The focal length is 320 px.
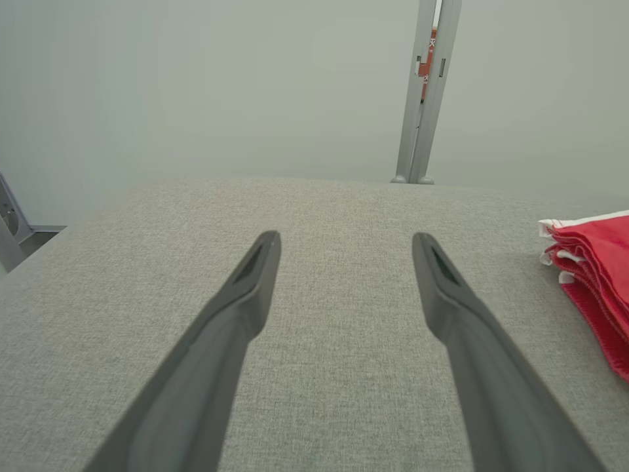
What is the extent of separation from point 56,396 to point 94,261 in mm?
137

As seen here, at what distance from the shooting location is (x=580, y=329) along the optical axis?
221 mm

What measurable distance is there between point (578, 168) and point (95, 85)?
1.102 metres

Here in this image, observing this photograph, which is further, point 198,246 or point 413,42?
point 413,42

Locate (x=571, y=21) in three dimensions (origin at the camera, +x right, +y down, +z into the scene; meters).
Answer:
(0.489, -0.411, 0.548)

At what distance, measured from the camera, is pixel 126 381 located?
8.09 inches

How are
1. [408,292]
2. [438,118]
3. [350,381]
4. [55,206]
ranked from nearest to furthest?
[350,381] < [408,292] < [438,118] < [55,206]

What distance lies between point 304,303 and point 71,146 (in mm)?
791

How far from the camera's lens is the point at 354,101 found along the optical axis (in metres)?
0.667

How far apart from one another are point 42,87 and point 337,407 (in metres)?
0.869

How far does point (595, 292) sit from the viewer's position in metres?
0.221

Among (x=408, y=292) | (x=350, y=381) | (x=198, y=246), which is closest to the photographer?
(x=350, y=381)

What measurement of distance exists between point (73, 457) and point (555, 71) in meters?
0.878

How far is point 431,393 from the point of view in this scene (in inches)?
7.53

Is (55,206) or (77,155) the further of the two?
(55,206)

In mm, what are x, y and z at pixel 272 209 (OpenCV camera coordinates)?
(-46, -30, 367)

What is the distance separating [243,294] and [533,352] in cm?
22.1

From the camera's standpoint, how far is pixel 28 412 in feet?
0.628

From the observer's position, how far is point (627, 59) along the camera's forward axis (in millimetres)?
574

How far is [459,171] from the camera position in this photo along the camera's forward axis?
740mm

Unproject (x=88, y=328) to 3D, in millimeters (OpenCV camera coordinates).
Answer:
(-163, 66, 240)

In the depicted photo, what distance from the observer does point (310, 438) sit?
176 mm

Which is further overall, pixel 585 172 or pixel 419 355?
pixel 585 172
